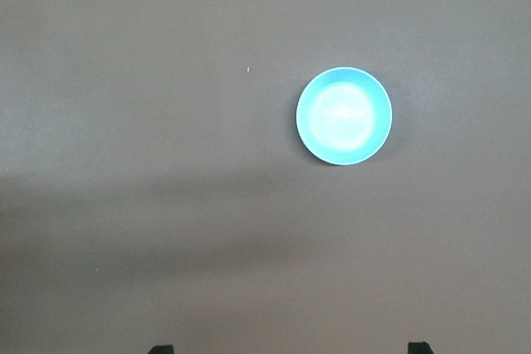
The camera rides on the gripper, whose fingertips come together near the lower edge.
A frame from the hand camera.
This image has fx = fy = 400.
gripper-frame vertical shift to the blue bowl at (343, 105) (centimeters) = up 15.1
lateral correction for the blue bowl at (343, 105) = right
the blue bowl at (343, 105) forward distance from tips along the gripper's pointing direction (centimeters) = 37.7
